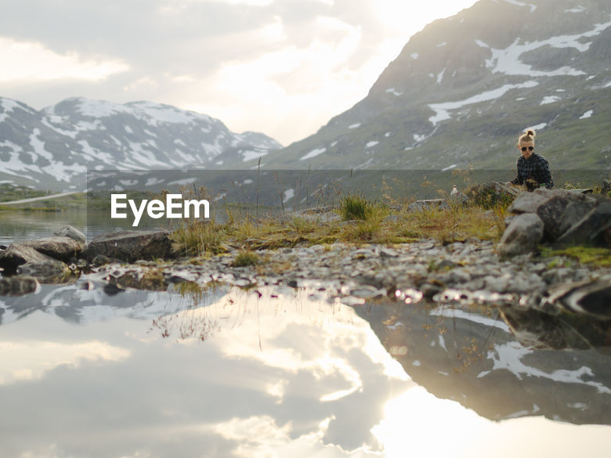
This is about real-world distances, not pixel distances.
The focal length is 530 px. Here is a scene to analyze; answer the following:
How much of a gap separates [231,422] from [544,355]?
3.27 m

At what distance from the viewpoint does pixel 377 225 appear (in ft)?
42.6

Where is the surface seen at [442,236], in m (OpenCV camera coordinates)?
(2.82, 0.14, 11.52)

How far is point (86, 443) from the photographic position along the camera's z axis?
10.8ft

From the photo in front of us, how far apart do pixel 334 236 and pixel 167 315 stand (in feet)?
21.6

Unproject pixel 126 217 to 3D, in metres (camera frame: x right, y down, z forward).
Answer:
(-20.89, -1.33, 59.04)

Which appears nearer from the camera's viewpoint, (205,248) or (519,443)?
(519,443)

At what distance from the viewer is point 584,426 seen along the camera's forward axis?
3958mm

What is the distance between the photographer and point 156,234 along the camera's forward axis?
1272 centimetres

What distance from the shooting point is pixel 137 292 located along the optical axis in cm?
881

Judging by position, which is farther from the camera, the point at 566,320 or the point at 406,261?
the point at 406,261

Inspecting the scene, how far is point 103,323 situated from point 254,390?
2.95 meters

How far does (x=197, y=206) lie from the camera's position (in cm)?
1357

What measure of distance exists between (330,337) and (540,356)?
2.06m

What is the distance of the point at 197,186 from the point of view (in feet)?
45.5

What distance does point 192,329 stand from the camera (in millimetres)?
6356

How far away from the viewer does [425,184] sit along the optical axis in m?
14.3

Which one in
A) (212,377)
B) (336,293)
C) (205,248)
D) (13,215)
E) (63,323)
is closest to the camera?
(212,377)

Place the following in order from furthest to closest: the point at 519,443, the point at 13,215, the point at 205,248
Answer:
the point at 13,215
the point at 205,248
the point at 519,443

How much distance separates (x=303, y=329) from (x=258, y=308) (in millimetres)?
1360

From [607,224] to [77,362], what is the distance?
8.46 m

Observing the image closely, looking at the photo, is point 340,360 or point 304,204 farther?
point 304,204

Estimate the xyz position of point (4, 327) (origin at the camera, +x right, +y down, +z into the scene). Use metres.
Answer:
(-3.78, 1.25, 6.23)
